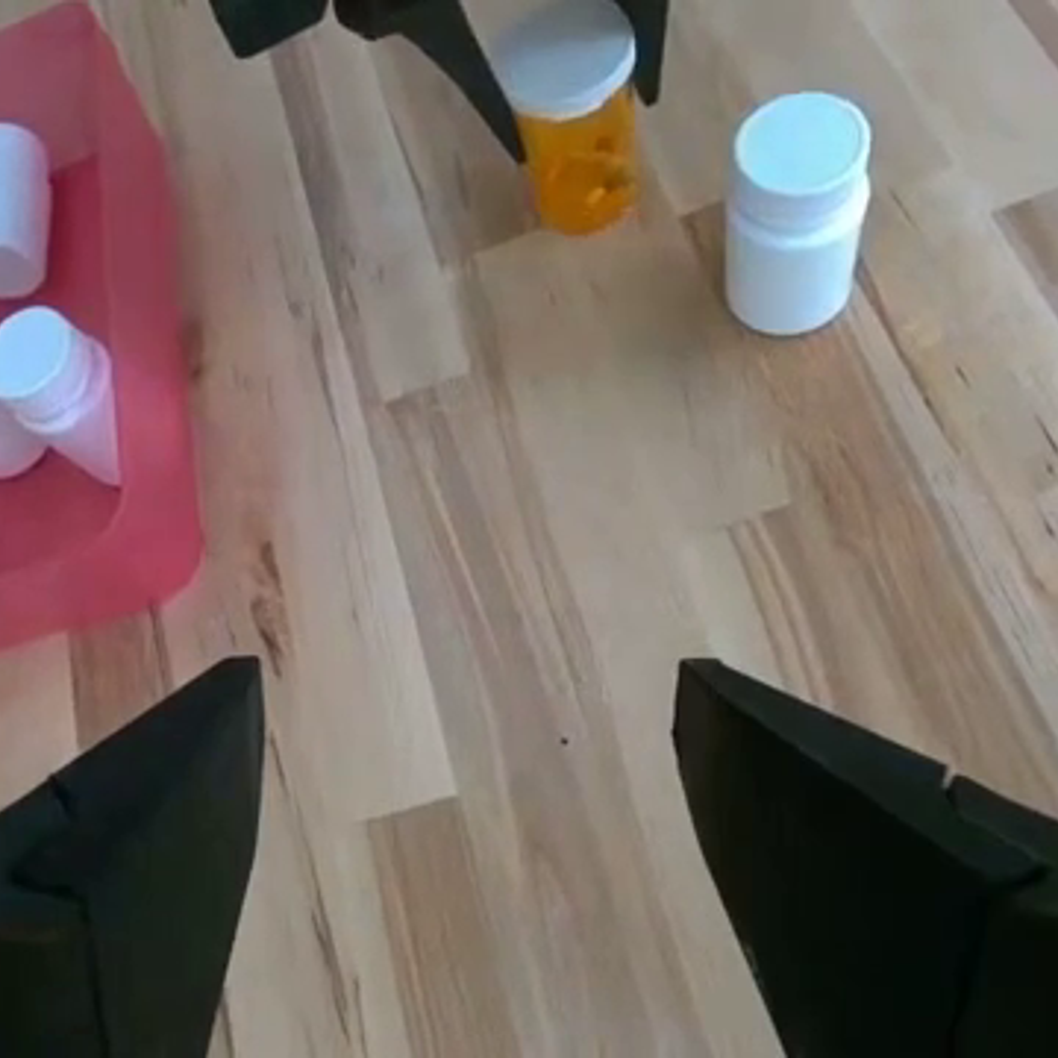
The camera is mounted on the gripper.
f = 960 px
Is this statement true or false: the white pill bottle at (794,213) is not to the right of the amber pill bottle at (583,148)?

false

Someone sees this photo directly on a screen. Which half, right or left, should they look at to find the white pill bottle at (794,213)?

right

